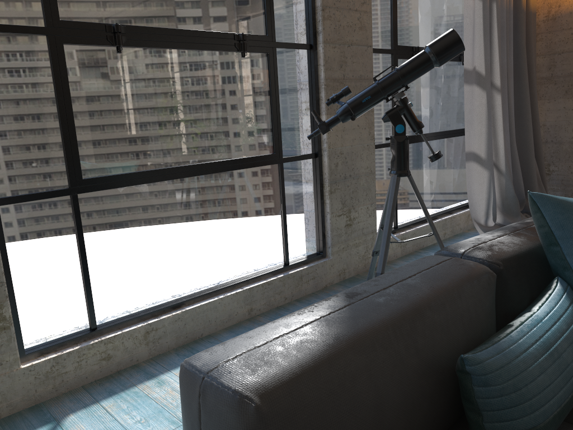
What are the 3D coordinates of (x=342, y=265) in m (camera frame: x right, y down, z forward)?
(0.36, 0.32, 3.16)

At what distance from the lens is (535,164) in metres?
4.29

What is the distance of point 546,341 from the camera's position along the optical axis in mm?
1048

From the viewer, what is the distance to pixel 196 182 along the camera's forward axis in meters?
2.44

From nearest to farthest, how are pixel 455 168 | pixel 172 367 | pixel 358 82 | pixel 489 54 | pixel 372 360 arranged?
pixel 372 360 < pixel 172 367 < pixel 358 82 < pixel 489 54 < pixel 455 168

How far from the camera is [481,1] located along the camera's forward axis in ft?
12.1

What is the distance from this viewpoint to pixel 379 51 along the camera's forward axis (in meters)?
3.27

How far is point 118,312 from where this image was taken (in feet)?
7.35

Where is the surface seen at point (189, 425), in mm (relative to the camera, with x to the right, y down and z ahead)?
(-158, 342, 806)

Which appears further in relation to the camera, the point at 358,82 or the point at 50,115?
the point at 358,82

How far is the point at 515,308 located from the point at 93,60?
1809mm

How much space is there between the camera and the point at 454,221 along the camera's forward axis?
4067 mm

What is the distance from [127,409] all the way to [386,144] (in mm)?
2362

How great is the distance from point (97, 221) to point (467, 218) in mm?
3144

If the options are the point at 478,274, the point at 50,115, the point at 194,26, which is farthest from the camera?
the point at 194,26

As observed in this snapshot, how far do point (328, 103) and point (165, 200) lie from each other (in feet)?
3.05

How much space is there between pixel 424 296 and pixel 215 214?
1645mm

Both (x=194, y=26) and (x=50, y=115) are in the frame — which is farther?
(x=194, y=26)

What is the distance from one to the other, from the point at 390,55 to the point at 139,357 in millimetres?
2480

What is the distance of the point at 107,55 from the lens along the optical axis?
2081mm

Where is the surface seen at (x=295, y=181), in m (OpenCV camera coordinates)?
(0.05, -0.19, 2.90)

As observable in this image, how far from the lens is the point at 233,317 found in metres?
2.60

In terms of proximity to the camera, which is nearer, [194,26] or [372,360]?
[372,360]
